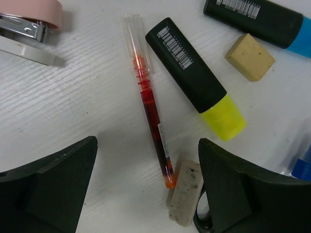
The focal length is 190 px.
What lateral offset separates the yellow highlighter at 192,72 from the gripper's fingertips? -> Right: 3.4 cm
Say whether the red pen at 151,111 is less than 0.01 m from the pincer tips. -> No
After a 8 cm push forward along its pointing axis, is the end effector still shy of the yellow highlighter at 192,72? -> No
